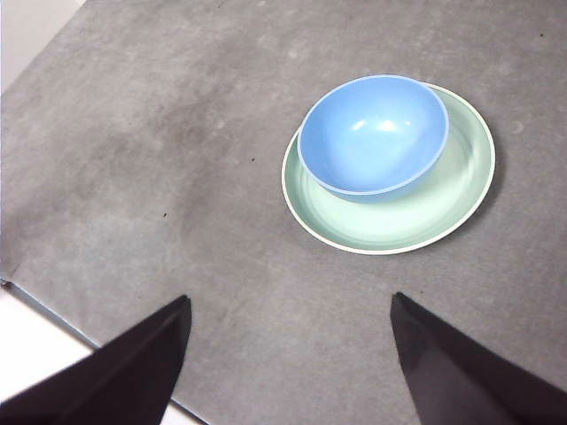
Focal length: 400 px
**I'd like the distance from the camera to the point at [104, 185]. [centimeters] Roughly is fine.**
52 cm

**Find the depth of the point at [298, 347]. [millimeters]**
352 mm

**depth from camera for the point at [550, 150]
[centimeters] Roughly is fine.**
37 cm

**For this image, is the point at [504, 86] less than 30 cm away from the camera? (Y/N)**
N

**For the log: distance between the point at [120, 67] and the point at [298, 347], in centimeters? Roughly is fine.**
53 cm

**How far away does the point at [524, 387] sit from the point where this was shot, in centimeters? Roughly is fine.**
7 cm

